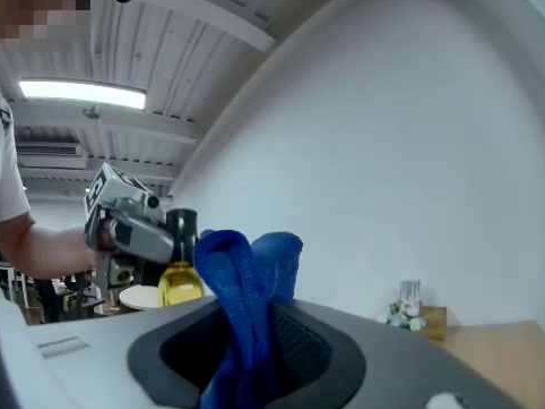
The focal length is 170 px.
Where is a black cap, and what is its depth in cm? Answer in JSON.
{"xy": [181, 220], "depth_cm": 15.8}
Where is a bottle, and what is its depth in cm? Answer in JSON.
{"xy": [181, 284], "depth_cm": 13.5}
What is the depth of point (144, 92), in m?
1.16
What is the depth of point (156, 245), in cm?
13.5
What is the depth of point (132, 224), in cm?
14.5
